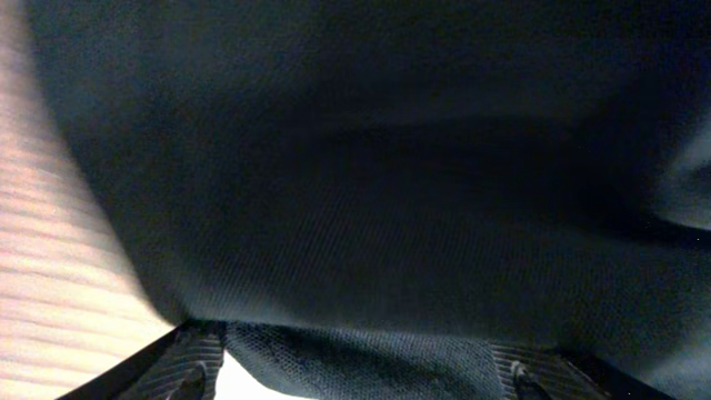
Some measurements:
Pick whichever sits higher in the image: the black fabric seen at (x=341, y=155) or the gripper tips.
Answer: The black fabric seen at (x=341, y=155) is higher in the image.
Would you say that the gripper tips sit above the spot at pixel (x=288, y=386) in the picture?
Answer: Yes.
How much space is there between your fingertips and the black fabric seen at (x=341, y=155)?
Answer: The gap is 4.7 cm.
